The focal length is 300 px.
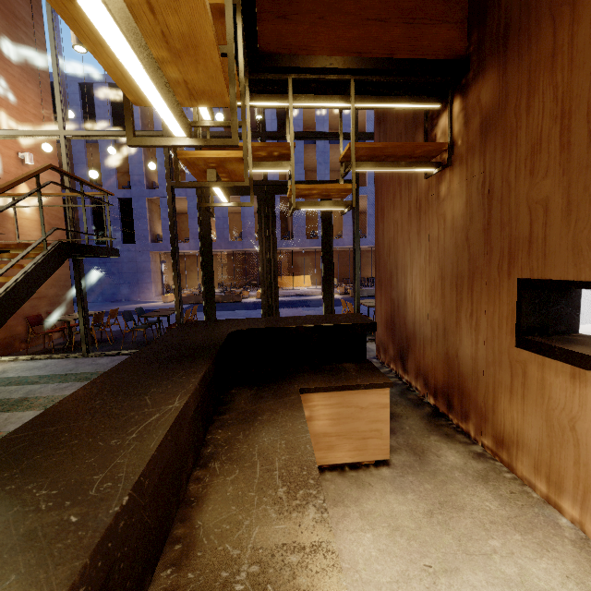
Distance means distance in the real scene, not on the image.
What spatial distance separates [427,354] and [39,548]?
3.90 m

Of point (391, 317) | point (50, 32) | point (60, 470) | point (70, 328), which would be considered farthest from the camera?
point (70, 328)

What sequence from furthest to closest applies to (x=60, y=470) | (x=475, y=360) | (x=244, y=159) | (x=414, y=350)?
(x=414, y=350)
(x=475, y=360)
(x=244, y=159)
(x=60, y=470)

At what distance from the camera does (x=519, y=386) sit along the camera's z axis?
2.40m

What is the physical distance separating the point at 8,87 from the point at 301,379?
32.8ft

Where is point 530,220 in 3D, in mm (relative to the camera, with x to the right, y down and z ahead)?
(1779, -570, 2236)

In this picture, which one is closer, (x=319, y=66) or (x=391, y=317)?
(x=319, y=66)

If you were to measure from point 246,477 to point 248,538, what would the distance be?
326 mm

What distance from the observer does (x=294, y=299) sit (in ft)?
64.9

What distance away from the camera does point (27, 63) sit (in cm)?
764

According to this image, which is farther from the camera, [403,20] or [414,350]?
[414,350]

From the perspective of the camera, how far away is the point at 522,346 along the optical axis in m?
2.30

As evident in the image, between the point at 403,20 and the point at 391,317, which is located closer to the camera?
the point at 403,20

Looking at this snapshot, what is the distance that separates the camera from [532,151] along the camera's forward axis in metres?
2.20

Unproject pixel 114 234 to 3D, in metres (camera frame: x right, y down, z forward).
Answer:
(-13.55, -4.61, 22.17)

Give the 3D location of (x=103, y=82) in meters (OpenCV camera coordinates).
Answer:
(-13.70, -15.22, 21.12)

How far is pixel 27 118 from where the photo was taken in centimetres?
757

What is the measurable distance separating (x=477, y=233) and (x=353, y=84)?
73.1 inches

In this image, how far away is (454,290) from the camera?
319cm

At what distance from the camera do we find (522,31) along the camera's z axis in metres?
2.24

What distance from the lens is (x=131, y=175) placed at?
21.9 metres

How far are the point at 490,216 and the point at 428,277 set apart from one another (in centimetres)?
117

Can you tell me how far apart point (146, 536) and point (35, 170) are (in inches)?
199
